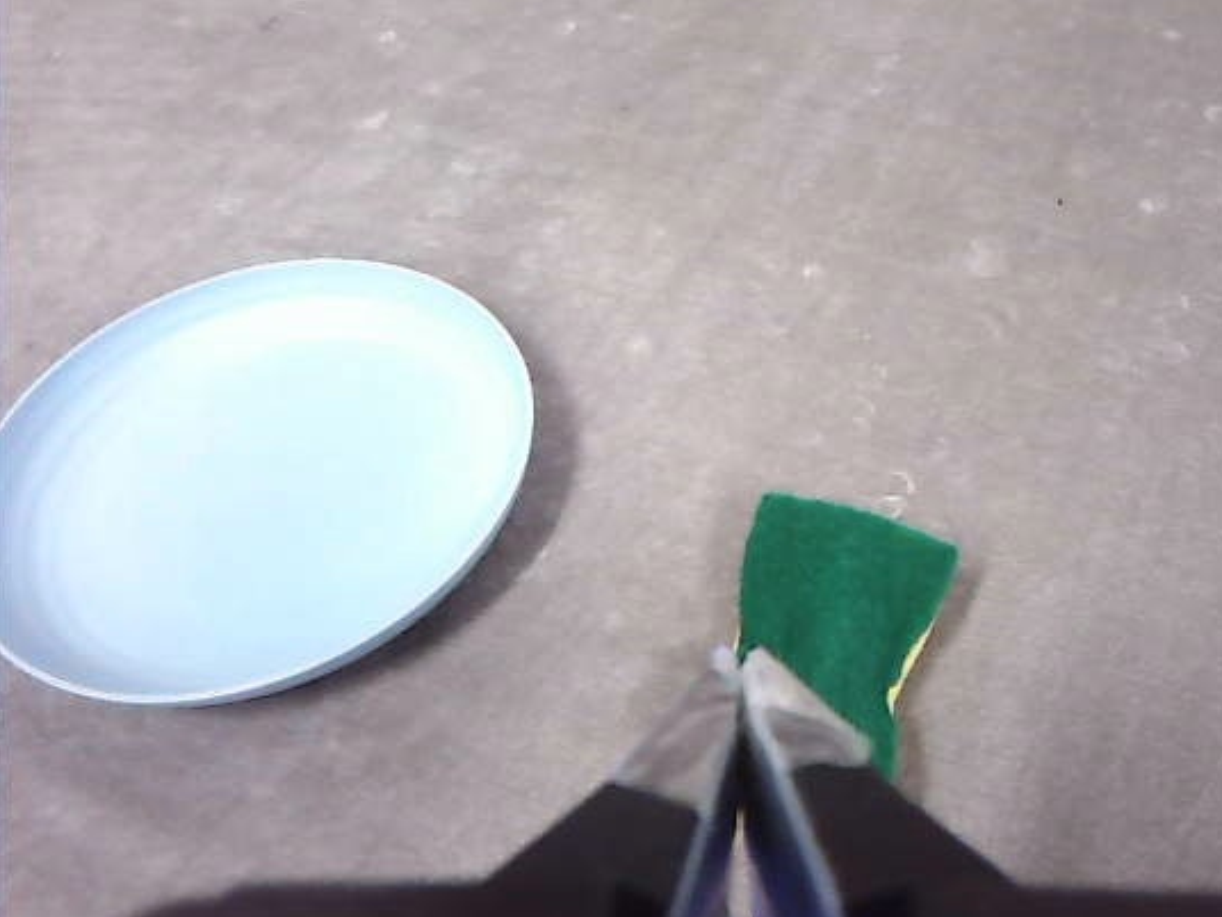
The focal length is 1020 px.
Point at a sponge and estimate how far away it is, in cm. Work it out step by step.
Position in the image: (844, 587)
Endpoints: (738, 602), (917, 656)
Size in pixels = √((917 − 738)² + (656 − 602)²) = 187 px
Physical size ≈ 5.9 cm
Depth = focal length × physical size / size in pixels = 1020 × 5.9 / 187 = 32.2 cm
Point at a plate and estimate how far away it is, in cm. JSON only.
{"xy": [272, 461], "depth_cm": 39.7}
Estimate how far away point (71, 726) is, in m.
0.34
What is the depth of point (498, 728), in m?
0.34
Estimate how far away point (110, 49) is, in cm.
59.9
